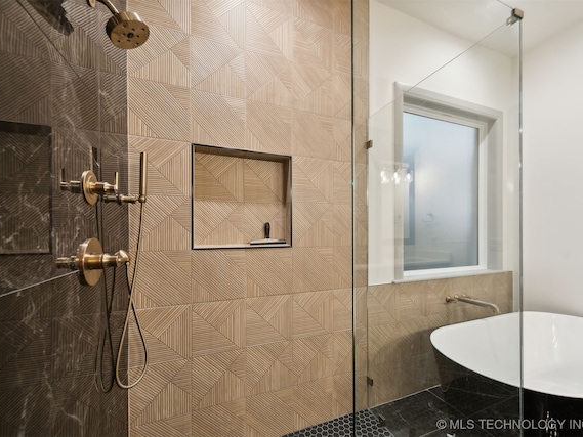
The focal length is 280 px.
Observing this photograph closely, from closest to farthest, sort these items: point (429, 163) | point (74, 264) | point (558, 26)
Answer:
point (74, 264), point (429, 163), point (558, 26)

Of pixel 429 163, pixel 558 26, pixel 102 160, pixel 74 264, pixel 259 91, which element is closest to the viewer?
pixel 74 264

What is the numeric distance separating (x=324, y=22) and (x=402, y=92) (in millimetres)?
920

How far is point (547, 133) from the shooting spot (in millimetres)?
2250

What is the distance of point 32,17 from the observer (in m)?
0.47

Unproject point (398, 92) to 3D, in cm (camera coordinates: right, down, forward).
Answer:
(47, -55, 123)

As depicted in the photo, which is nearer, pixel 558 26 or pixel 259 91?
pixel 259 91

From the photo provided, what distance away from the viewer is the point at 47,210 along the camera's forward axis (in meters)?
0.54

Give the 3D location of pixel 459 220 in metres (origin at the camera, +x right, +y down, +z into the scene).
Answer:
(0.72, 0.01, 1.19)

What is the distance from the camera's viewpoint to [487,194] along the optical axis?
1.16m

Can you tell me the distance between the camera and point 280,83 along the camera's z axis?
5.36 ft

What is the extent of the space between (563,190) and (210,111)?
8.65 feet

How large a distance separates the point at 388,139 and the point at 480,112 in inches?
15.2

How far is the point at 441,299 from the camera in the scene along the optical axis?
1212 millimetres

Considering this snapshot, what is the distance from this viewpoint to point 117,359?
1080 millimetres

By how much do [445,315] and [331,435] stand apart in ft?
3.33

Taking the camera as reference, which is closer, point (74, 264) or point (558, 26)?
point (74, 264)

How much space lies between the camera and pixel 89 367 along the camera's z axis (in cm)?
78

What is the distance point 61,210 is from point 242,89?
1.19 metres

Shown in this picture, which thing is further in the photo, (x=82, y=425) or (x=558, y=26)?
(x=558, y=26)

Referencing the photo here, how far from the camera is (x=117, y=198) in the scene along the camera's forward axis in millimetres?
1018

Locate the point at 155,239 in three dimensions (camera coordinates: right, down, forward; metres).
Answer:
(-0.65, 0.10, 1.35)

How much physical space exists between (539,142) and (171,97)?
2818 millimetres
